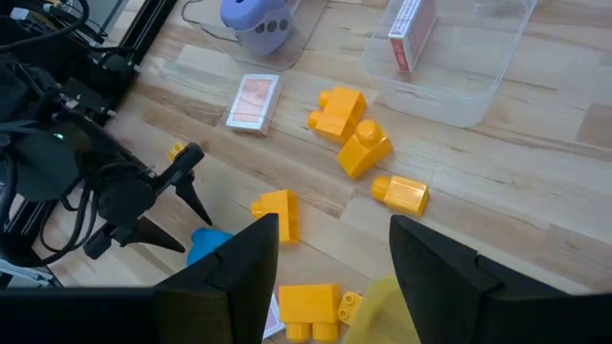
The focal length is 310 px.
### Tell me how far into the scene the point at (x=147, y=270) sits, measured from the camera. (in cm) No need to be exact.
48 cm

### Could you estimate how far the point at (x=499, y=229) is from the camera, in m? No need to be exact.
0.31 m

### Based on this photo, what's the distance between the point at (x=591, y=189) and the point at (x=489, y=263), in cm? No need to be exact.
32 cm

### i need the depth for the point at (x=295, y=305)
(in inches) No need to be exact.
13 in

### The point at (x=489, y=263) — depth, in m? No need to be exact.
0.07 m

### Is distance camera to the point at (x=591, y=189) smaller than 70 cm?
Yes

